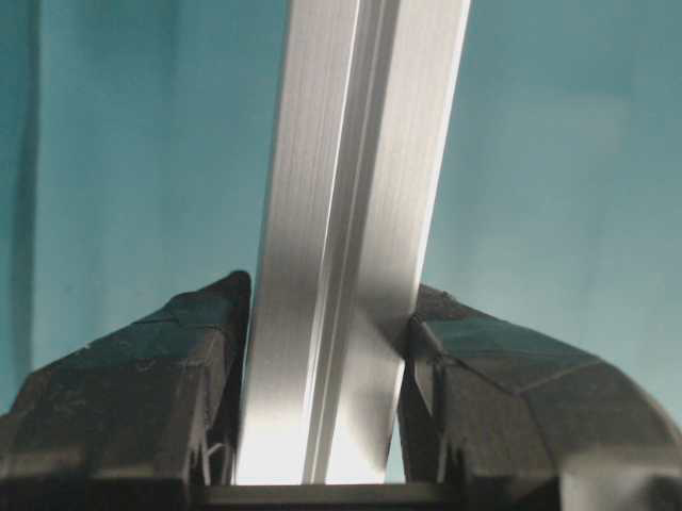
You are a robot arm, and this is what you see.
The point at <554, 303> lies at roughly 42.8 centimetres from the camera.
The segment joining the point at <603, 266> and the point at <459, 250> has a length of 9.1 centimetres.
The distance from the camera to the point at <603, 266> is 42.4 centimetres.
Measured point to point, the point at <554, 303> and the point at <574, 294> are 1.4 centimetres apart.
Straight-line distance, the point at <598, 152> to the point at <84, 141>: 30.8 centimetres.
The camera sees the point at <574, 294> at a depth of 42.7 centimetres.
